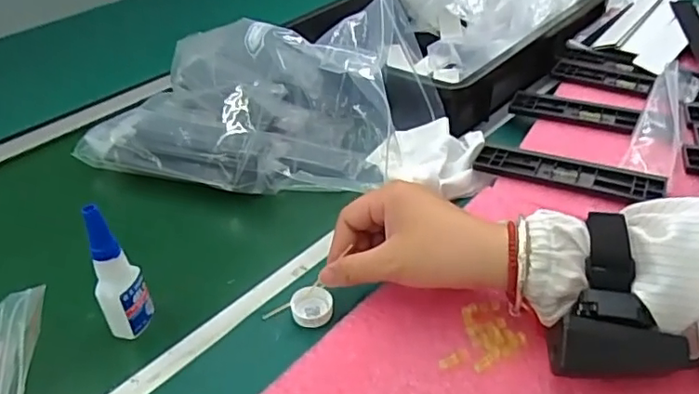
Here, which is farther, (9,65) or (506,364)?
(9,65)

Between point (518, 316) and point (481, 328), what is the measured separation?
0.03 m

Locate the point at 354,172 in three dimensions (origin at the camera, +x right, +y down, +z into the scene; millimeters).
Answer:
(5, -25, 588)

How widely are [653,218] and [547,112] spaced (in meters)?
0.28

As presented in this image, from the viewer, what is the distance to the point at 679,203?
36.4cm

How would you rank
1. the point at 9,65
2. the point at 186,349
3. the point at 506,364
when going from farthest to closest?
1. the point at 9,65
2. the point at 186,349
3. the point at 506,364

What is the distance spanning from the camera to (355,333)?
39.7 centimetres

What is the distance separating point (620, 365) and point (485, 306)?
0.318ft

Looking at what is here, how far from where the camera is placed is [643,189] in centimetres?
49.5

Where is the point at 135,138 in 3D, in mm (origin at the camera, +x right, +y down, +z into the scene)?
(-224, -61, 616)

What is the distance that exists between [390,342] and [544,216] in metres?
0.13

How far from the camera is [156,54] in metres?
1.13

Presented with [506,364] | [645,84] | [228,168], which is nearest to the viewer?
[506,364]

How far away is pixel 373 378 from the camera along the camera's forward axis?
37.0 centimetres

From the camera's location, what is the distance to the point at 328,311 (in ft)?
1.41

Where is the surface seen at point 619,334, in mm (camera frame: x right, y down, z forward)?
(153, 78, 334)

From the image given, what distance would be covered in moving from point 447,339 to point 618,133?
315 millimetres

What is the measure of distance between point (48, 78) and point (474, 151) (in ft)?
2.77

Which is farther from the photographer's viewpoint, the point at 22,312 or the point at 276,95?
the point at 276,95

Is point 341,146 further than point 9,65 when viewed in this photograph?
No

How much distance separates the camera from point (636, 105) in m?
0.61

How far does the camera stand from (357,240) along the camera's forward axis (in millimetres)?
436

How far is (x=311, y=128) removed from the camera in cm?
63.6
